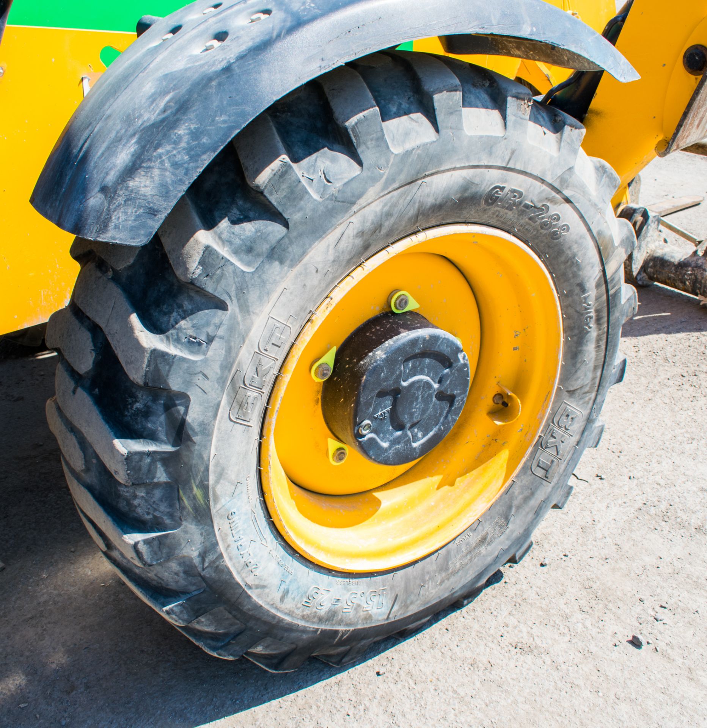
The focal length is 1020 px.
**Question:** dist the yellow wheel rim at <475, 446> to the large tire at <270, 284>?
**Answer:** 0.70 m.

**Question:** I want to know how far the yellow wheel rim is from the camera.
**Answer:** 1.94 m.

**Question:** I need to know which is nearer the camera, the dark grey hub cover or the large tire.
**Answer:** The large tire.

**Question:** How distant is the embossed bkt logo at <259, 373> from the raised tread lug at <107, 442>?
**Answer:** 0.23 m.

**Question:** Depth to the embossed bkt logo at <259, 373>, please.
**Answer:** 1.43 m.

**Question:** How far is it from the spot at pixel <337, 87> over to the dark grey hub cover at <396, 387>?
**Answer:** 0.50 m.

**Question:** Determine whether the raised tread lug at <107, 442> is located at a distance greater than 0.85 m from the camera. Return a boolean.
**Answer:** True

